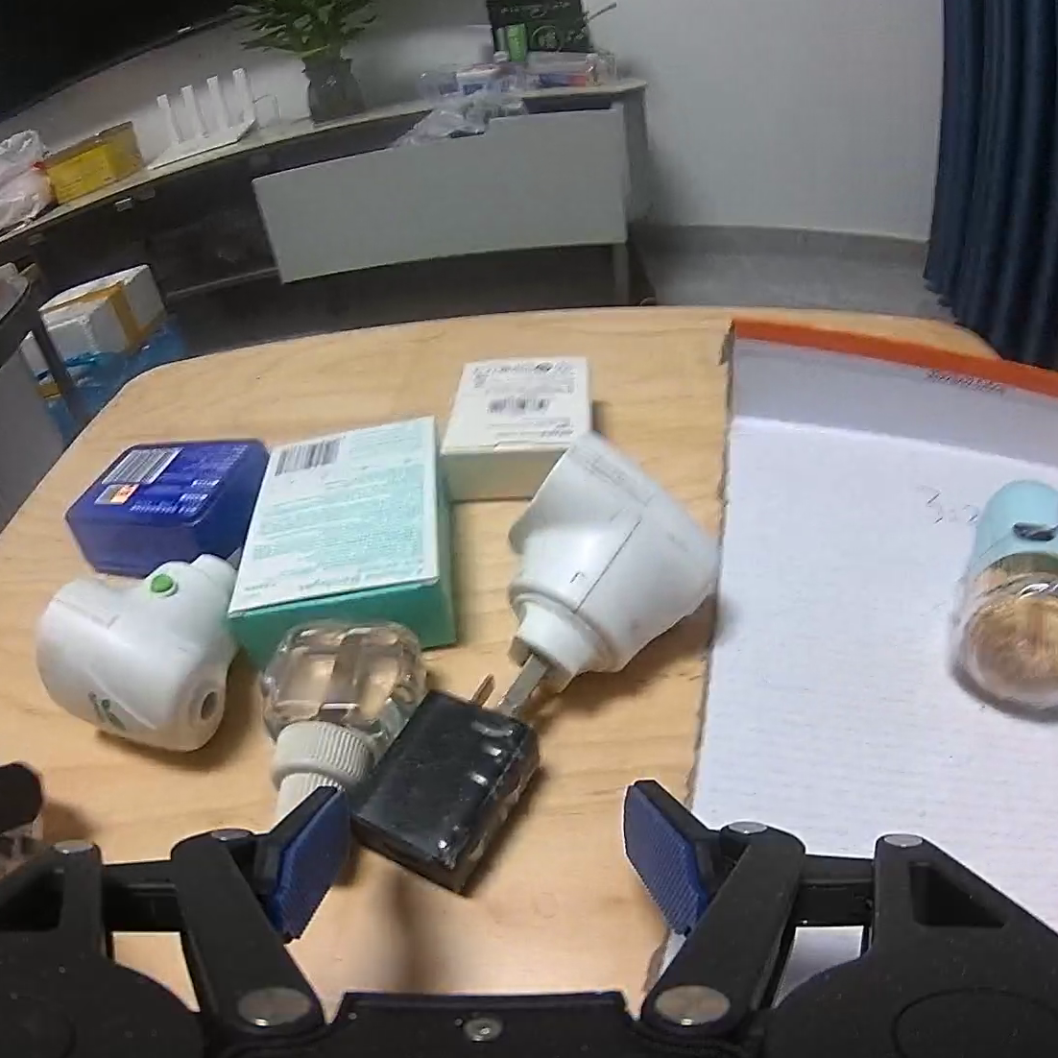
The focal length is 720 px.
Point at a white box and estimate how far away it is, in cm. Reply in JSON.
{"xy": [522, 425], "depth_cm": 28.0}
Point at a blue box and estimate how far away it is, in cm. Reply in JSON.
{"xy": [172, 502], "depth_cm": 27.0}
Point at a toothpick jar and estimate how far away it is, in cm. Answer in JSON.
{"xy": [1031, 598], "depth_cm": 16.4}
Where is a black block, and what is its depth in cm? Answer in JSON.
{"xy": [455, 800], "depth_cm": 17.7}
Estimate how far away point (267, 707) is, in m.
0.20
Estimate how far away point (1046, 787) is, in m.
0.17
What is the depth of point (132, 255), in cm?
120.5
